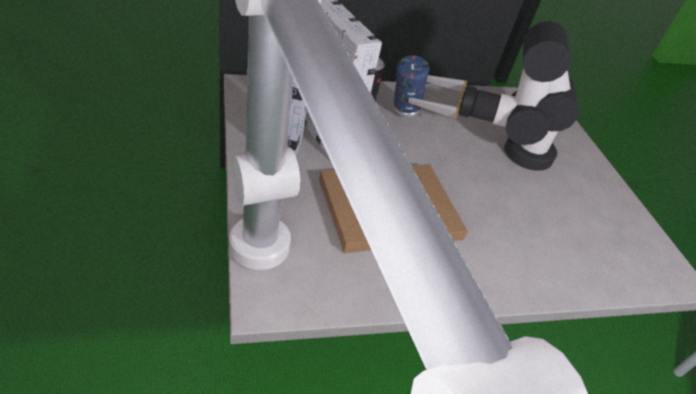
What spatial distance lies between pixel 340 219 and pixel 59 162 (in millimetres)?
1360

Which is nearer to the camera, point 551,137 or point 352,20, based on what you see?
point 352,20

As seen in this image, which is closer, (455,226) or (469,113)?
(455,226)

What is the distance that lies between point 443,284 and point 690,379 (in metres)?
1.711

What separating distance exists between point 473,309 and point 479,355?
33 millimetres

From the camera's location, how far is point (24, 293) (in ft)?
4.930

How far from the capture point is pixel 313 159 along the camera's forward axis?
3.820ft

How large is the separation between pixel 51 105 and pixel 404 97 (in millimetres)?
1581

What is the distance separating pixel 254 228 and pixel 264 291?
11.0 centimetres

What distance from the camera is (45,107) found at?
6.879ft

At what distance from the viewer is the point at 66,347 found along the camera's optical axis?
4.624 ft

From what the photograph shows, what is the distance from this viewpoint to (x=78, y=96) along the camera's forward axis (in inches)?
85.77

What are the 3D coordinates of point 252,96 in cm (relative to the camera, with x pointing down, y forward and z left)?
(-13.7, 71.7, 13.0)

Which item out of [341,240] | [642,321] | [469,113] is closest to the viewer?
[341,240]

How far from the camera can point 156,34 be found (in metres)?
2.626

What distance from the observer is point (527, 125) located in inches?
46.55

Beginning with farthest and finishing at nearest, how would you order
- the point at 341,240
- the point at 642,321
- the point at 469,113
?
1. the point at 642,321
2. the point at 469,113
3. the point at 341,240

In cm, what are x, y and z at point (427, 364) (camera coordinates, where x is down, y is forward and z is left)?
(12.1, 38.0, -5.7)

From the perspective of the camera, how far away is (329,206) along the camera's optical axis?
1054 millimetres

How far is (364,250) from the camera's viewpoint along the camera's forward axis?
99.4cm

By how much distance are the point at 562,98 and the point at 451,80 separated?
0.838ft

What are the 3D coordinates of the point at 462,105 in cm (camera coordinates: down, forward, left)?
(-21.1, 121.7, -26.4)
